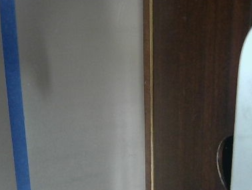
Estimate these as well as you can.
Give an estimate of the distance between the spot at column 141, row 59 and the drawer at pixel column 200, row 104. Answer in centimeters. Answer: 8.0 cm
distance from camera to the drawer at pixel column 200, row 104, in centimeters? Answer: 19.7 cm
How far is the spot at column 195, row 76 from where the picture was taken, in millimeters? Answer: 199 mm
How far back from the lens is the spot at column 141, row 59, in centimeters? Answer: 26.0 cm
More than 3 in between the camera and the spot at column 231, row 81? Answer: yes
